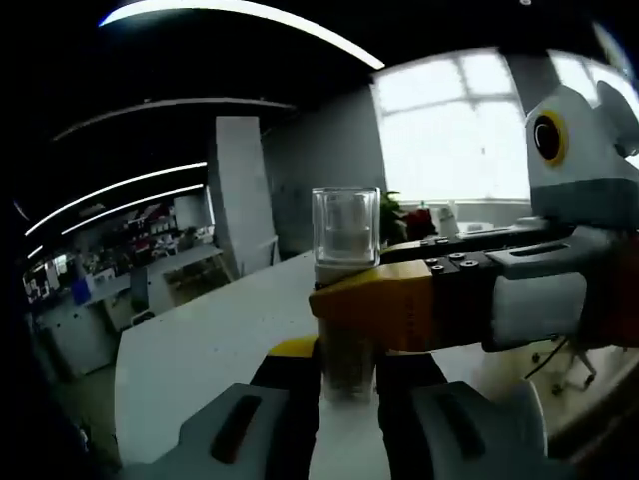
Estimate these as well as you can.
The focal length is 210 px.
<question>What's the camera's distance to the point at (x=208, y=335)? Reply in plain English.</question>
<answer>That's 1.9 ft.</answer>
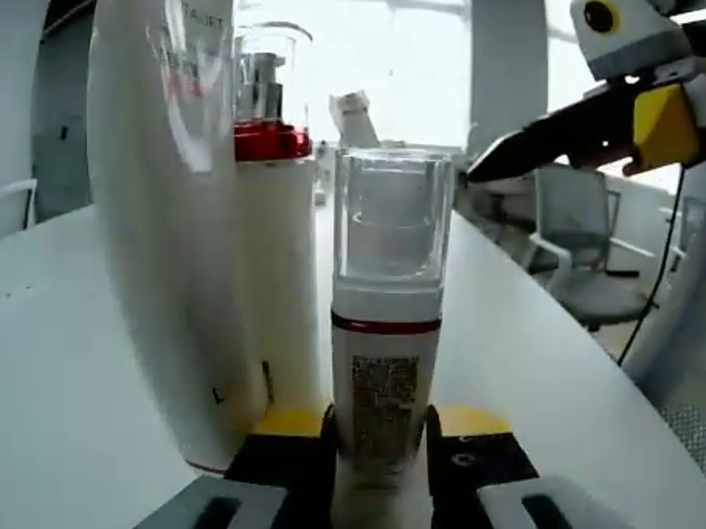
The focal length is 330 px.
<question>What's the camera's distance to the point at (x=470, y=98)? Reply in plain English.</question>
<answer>That's 6.4 ft.</answer>
